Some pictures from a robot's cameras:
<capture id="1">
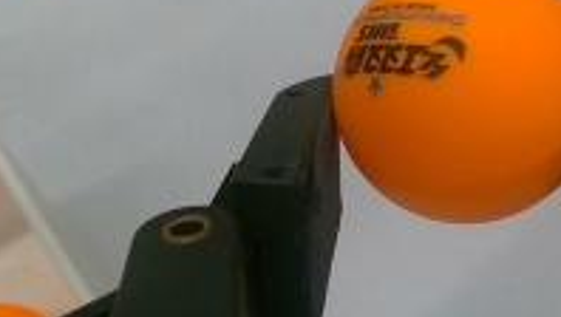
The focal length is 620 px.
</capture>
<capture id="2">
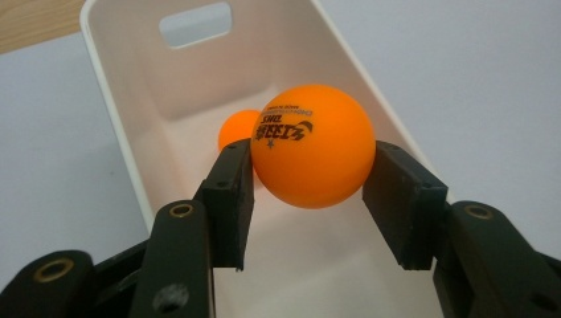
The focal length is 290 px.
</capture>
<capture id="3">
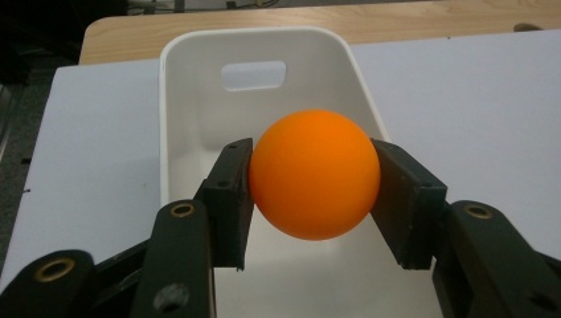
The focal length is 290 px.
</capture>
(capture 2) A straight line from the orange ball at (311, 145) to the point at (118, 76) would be 11.0 cm long.
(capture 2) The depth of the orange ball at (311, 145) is 6.9 cm.
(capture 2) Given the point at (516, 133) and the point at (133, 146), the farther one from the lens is the point at (516, 133).
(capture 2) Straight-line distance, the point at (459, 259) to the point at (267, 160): 4.9 cm.
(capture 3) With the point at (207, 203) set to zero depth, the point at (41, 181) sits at 13.3 cm.
